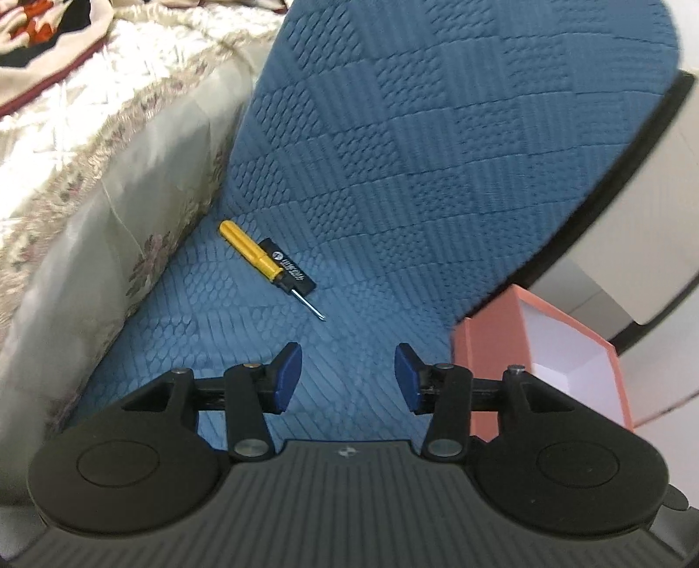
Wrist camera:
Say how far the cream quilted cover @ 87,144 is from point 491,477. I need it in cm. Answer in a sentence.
Between the cream quilted cover @ 87,144 and point 491,477, the distance is 26.3 centimeters.

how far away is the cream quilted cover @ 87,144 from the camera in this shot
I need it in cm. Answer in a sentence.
Relative to the camera, the cream quilted cover @ 87,144 sits at a depth of 15.3 centimeters.

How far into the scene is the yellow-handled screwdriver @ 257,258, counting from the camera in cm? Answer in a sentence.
The scene depth at the yellow-handled screwdriver @ 257,258 is 35.6 centimeters.

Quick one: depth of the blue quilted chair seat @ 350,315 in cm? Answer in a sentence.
The distance between the lens and the blue quilted chair seat @ 350,315 is 38.3 centimeters.

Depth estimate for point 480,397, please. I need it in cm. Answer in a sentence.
The distance from the camera to point 480,397 is 9.3 centimeters.

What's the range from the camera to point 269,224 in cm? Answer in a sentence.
Point 269,224 sits 39.4 centimeters from the camera.

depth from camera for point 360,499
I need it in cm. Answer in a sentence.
Point 360,499 is at a depth of 4.7 centimeters.

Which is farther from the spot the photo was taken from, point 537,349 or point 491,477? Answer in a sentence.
Seen from the camera, of point 537,349 and point 491,477 the further one is point 537,349.

